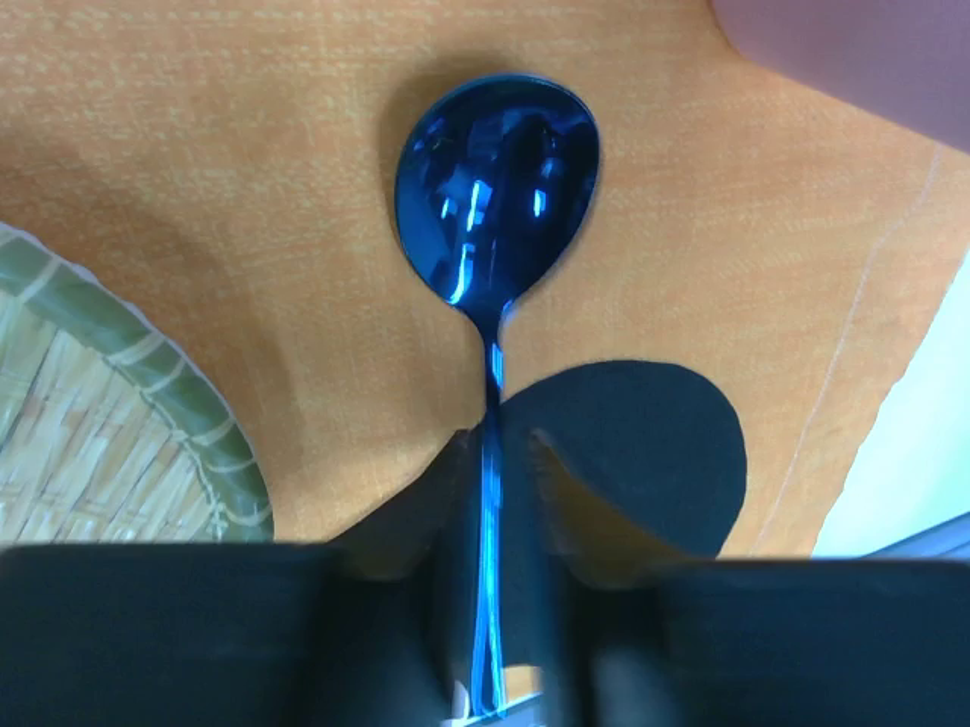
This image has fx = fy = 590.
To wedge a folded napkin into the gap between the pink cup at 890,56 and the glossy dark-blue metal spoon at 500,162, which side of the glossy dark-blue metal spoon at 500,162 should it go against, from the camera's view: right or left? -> Right.
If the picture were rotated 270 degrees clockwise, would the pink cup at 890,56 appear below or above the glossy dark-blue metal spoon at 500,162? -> Above.
